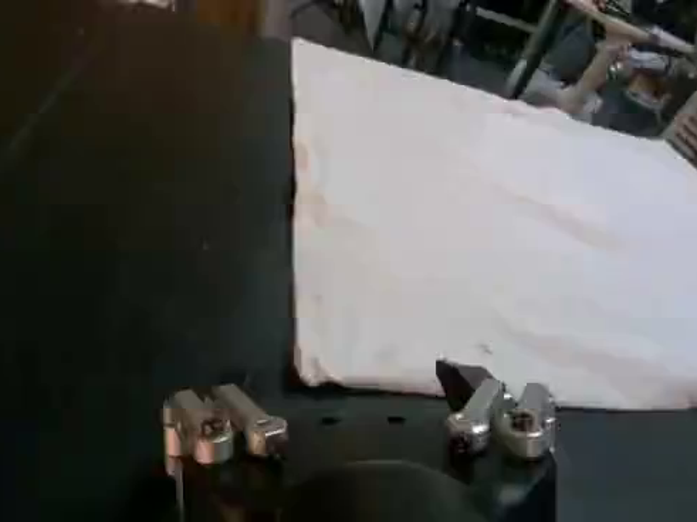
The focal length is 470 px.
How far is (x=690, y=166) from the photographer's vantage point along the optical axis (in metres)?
0.66

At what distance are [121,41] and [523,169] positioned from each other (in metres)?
0.45

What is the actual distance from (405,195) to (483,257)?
0.09 m

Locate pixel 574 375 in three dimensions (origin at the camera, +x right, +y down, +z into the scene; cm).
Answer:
(15.0, 7.6, 31.6)

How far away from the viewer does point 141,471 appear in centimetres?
20.0

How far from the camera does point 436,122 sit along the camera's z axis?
54.1 centimetres

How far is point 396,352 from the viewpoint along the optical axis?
28.5cm

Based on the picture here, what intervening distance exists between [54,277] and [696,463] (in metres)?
0.40

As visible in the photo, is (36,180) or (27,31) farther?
(27,31)

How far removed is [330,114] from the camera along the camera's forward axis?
0.49m

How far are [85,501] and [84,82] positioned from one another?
0.37 m

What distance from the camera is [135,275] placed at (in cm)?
27.5

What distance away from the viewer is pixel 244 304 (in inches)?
11.19

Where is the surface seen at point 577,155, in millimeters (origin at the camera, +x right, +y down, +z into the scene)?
(278, -129, 580)

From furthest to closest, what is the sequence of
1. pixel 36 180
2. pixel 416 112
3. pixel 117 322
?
pixel 416 112
pixel 36 180
pixel 117 322

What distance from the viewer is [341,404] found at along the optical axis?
9.93 inches

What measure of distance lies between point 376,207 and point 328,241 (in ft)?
0.22

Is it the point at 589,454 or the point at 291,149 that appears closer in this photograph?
the point at 589,454

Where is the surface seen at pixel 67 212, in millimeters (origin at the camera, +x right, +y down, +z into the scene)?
(-183, -32, 296)

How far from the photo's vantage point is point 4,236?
0.27 meters

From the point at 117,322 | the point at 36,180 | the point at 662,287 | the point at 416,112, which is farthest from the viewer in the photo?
the point at 416,112

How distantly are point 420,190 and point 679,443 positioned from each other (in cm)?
26.2

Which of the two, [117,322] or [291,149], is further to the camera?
[291,149]
